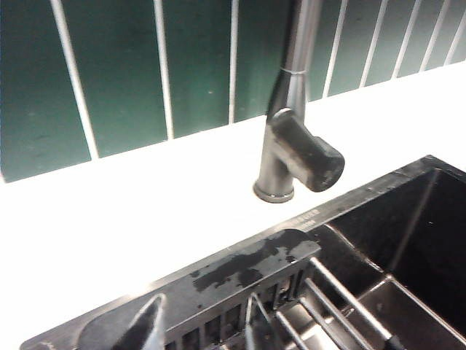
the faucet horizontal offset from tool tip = right 2.0 inches
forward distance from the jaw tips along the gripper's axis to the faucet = 6.7 inches
